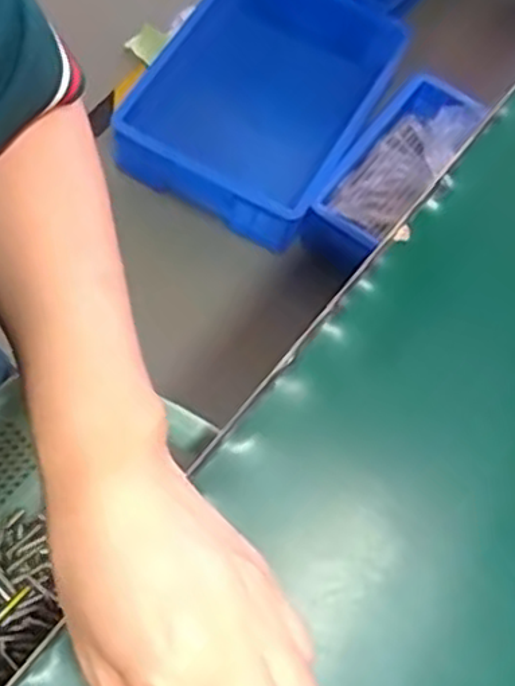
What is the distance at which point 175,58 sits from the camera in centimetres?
144.9

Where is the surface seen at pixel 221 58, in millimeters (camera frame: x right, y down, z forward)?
(-63, -469, 1412)

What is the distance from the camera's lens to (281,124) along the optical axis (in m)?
1.393

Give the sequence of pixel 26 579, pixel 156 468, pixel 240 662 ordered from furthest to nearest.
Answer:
1. pixel 26 579
2. pixel 156 468
3. pixel 240 662

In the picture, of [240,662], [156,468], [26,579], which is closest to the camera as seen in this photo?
[240,662]

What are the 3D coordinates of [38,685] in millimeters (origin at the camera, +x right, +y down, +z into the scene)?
(-82, 127, 311)

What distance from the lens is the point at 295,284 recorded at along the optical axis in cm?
119.3

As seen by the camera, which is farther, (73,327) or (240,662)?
(73,327)

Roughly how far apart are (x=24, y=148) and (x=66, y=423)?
0.113 metres

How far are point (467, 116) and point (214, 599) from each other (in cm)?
104.6

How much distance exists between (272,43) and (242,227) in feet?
1.114

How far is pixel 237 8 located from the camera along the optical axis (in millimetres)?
1350

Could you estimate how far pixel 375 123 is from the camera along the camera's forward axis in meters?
1.193

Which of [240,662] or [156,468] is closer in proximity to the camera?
[240,662]

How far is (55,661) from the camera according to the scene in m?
0.317

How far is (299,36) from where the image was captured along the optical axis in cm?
128.9

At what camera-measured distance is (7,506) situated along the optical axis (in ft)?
1.531

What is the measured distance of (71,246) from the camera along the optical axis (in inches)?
12.99

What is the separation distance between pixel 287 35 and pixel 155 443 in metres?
1.110

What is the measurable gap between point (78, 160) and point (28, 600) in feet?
0.777

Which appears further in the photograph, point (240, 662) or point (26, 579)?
point (26, 579)

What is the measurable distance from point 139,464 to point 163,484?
1.1 cm

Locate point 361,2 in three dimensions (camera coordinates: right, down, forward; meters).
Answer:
(0.139, -0.472, 1.206)
